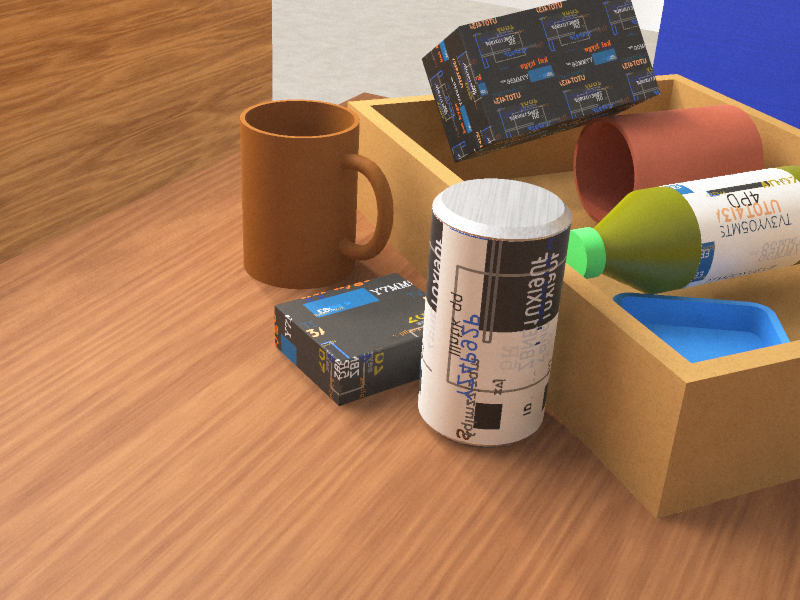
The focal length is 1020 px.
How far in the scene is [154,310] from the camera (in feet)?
2.031

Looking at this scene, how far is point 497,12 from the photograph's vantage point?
5252 mm

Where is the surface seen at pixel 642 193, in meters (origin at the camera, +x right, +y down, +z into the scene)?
(0.144, -0.063, 0.607)

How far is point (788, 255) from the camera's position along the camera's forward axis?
0.631 metres

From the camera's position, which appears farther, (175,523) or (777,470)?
(777,470)

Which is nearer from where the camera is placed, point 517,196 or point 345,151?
point 517,196

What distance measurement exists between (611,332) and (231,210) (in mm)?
362

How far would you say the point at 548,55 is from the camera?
67.6 centimetres

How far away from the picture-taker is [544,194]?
0.492 meters

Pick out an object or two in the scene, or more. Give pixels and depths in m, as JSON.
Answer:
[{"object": "mug", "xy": [306, 194], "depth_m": 0.622}]

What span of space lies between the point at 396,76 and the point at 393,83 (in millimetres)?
100

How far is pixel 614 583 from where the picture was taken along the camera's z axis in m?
0.435

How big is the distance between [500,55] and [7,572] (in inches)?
16.92

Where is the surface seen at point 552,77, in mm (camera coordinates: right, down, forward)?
(101, -147, 676)

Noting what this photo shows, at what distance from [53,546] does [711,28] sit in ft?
7.733

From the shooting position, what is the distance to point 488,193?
0.489 m

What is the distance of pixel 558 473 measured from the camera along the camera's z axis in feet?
1.637

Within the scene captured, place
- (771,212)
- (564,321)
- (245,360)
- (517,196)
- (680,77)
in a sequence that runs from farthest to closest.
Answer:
(680,77)
(771,212)
(245,360)
(564,321)
(517,196)
